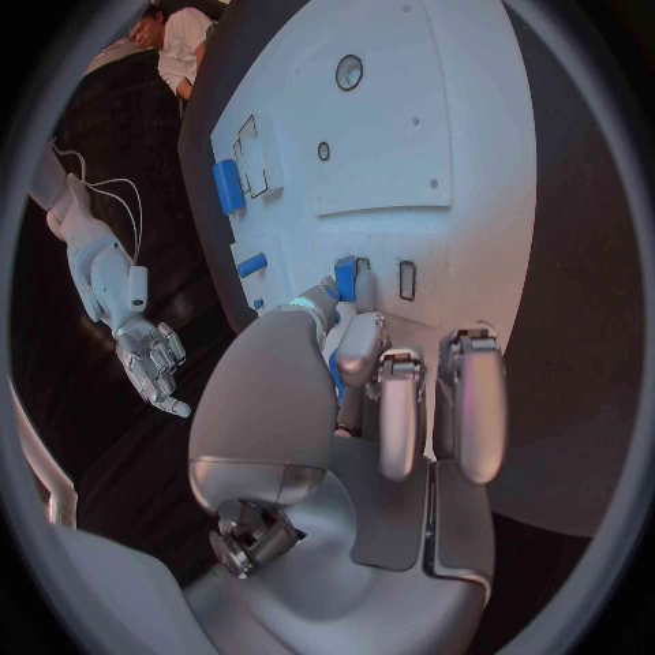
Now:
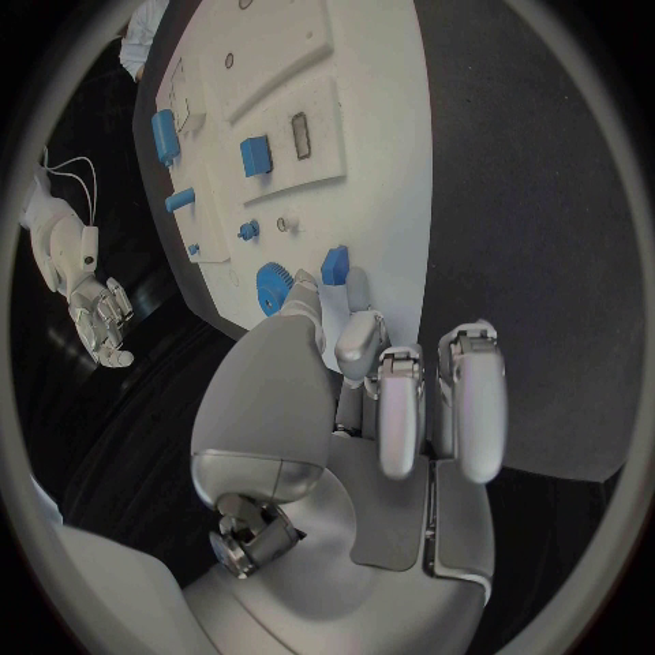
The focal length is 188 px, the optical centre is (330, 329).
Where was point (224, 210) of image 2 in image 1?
[300, 287]
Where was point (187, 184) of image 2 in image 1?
[255, 242]
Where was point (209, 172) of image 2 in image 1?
[285, 245]
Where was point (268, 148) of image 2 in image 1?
[366, 269]
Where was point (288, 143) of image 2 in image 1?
[390, 278]
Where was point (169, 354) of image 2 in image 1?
[204, 365]
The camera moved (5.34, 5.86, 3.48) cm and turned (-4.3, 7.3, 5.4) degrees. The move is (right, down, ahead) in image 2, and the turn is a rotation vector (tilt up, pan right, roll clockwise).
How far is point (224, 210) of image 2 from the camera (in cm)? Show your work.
Same point in image 1: (300, 287)
Lens distortion: too large to triangulate
Estimated depth ≈ 18.2 cm
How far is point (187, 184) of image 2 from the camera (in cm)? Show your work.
Same point in image 1: (255, 242)
Lens distortion: too large to triangulate
Estimated depth ≈ 18.8 cm
